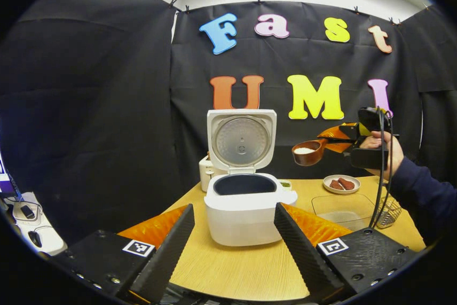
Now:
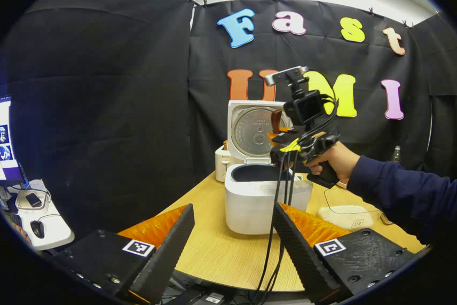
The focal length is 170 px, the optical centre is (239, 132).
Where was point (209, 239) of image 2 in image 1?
[195, 251]
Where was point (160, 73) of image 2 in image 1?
[142, 83]
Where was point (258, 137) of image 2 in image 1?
[240, 146]
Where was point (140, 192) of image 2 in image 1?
[128, 204]
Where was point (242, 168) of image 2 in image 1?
[225, 179]
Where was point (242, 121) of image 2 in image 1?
[222, 131]
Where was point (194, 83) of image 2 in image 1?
[176, 92]
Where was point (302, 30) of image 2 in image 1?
[286, 33]
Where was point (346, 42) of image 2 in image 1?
[331, 43]
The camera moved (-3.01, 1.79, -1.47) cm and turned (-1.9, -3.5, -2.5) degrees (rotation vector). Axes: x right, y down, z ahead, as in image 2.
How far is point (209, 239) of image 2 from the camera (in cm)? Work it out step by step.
Same point in image 1: (195, 251)
Lens distortion: too large to triangulate
Depth by eye ~ 36.0 cm
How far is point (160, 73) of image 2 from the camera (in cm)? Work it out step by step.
Same point in image 1: (142, 83)
Lens distortion: too large to triangulate
Depth by eye ~ 81.7 cm
